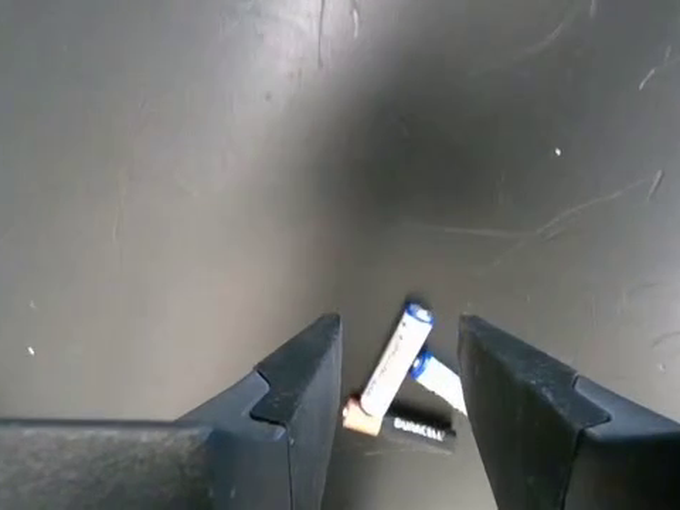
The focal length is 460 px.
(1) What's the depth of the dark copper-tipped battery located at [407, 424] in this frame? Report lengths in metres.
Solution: 0.163 metres
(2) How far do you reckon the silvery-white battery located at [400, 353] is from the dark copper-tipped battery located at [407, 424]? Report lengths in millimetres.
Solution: 30 millimetres
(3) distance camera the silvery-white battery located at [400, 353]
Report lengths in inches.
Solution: 6.0 inches
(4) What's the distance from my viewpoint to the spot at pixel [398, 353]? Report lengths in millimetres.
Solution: 154 millimetres
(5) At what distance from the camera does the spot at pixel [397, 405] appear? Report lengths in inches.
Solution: 6.4 inches
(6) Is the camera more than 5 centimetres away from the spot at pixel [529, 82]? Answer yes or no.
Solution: yes
